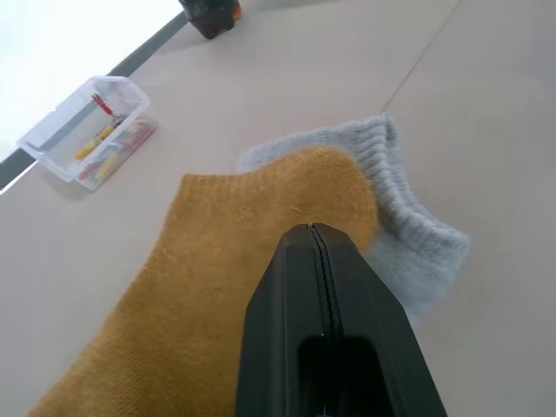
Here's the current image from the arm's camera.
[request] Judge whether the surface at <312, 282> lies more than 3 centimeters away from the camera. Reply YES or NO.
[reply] YES
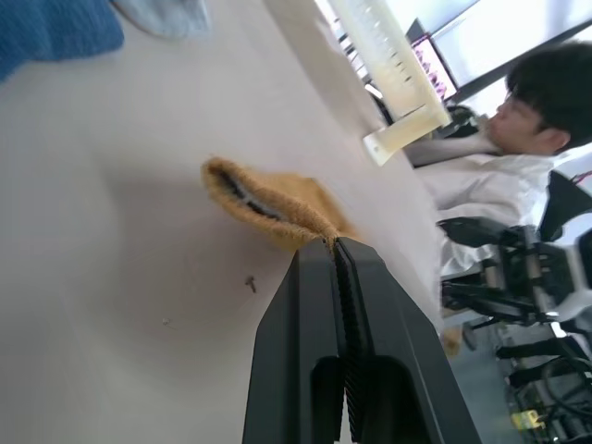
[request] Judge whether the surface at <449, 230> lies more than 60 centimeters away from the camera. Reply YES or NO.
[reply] NO
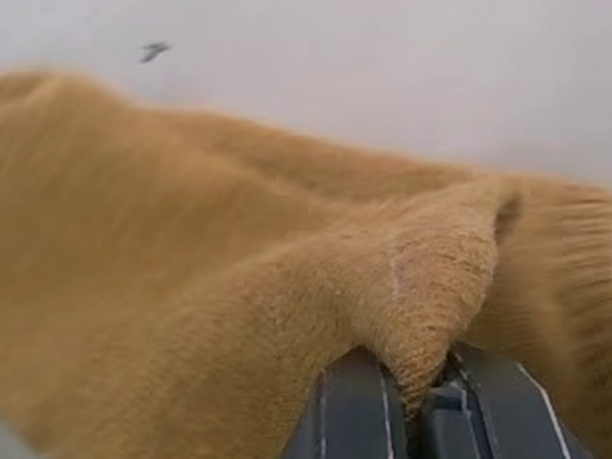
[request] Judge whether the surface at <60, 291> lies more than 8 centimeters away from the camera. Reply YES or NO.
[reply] YES
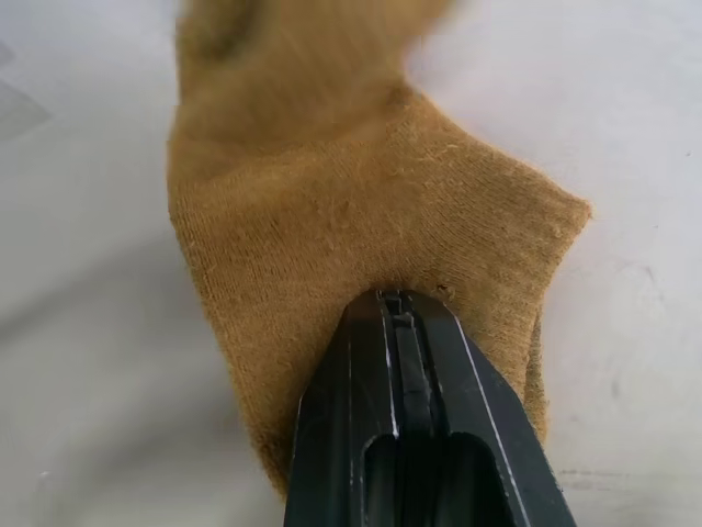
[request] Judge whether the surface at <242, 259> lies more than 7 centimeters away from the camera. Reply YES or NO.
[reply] YES
